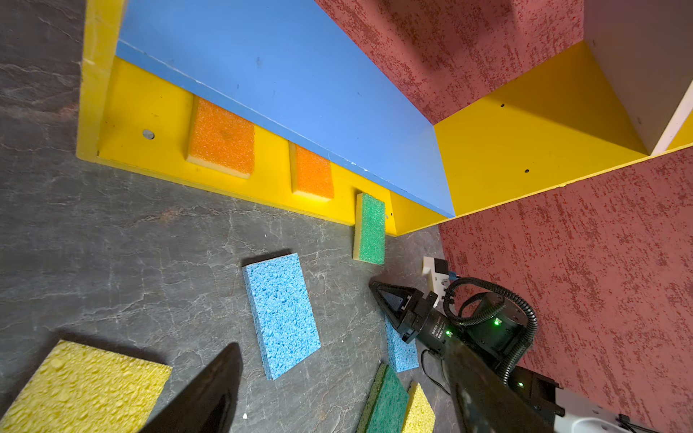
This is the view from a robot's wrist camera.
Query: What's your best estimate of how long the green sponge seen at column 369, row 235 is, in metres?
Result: 0.119 metres.
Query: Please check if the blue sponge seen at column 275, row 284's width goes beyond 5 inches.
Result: No.
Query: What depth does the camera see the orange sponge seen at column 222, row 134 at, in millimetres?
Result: 282 millimetres.
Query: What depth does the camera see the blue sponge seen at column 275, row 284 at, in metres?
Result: 0.298 metres.
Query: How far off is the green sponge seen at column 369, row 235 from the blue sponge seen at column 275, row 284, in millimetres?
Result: 205 millimetres.
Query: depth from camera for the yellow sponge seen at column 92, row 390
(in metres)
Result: 0.171 metres.
